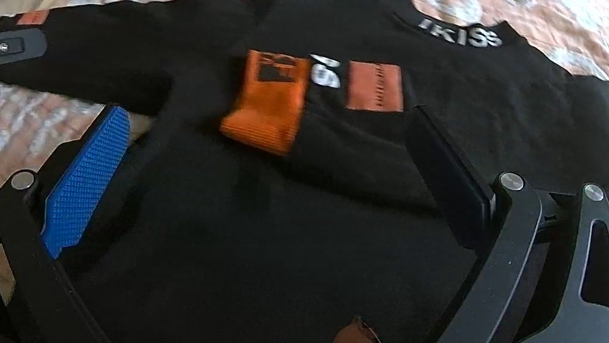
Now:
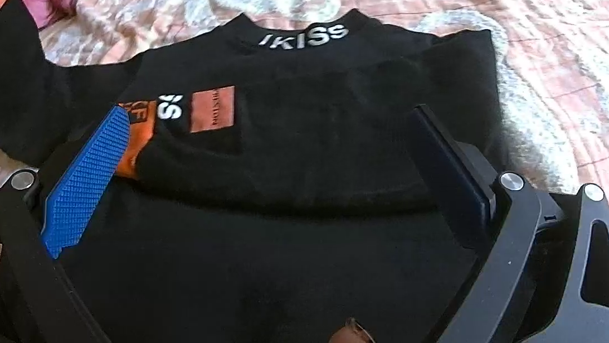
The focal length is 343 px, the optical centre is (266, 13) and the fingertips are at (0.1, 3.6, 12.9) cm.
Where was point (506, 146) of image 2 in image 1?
out of view
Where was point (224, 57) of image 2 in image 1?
[379, 30]
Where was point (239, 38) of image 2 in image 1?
[396, 14]
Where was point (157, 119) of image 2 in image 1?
[311, 83]
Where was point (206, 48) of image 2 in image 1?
[357, 13]
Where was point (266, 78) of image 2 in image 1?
[429, 67]
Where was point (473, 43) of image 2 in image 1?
[601, 89]
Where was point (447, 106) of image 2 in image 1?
[582, 142]
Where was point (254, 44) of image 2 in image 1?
[414, 25]
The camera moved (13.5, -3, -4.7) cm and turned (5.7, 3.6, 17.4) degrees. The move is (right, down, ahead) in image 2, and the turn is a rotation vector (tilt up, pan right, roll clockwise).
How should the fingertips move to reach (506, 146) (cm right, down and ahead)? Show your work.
In image 1: out of view, so can't triangulate
Depth: about 18.2 cm
Right of the camera: about 16.7 cm
Down from the camera: about 9.3 cm
Offset = (right, down, depth) - fingertips = (16.7, 9.3, 18.2) - (0.1, 3.6, 12.9) = (16.6, 5.7, 5.3) cm
Between the fingers? no
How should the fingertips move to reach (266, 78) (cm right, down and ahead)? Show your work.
In image 1: (429, 67)
Lens distortion: too large to triangulate
Depth: about 31.8 cm
Right of the camera = (x - centre x) * depth / focal length = (266 - 266) * 31.8 / 343 = 0.0 cm
Down from the camera = (y - centre y) * depth / focal length = (78 - 13) * 31.8 / 343 = 6.0 cm
Offset = (right, down, depth) - fingertips = (0.0, 6.0, 31.8) - (0.1, 3.6, 12.9) = (-0.1, 2.4, 18.9) cm
Between the fingers? no
